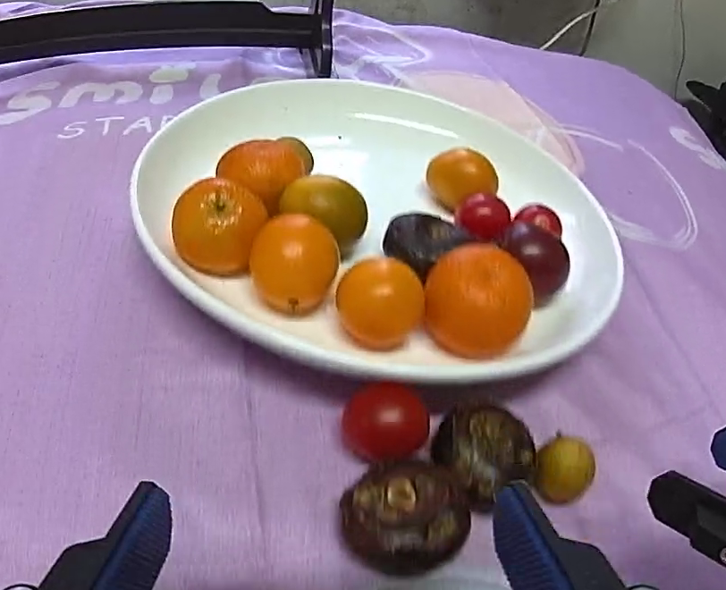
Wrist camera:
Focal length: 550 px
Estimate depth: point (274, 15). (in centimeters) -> 40.0 cm
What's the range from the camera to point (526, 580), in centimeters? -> 9.3 cm
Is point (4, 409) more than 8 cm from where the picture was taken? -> yep
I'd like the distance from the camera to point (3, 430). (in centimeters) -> 17.4 cm
